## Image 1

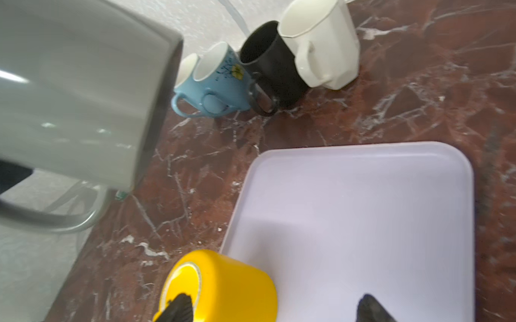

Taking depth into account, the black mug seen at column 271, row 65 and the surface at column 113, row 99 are 29.8 cm apart.
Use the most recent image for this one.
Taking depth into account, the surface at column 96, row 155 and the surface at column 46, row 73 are 3.2 cm apart.
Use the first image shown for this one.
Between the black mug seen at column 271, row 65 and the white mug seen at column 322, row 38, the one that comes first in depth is the white mug.
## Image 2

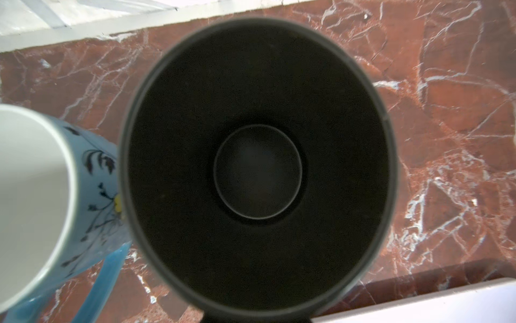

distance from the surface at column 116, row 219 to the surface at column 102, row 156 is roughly 3.2 cm
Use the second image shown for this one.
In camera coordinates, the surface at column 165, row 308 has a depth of 16.3 cm.
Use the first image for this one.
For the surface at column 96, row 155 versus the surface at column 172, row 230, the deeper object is the surface at column 172, row 230.
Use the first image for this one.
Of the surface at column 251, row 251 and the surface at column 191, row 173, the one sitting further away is the surface at column 191, row 173.
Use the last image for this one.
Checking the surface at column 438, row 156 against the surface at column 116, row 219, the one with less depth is the surface at column 116, row 219.
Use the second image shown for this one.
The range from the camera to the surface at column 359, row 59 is 20.0 cm.
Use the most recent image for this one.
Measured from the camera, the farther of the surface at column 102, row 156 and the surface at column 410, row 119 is the surface at column 410, row 119.
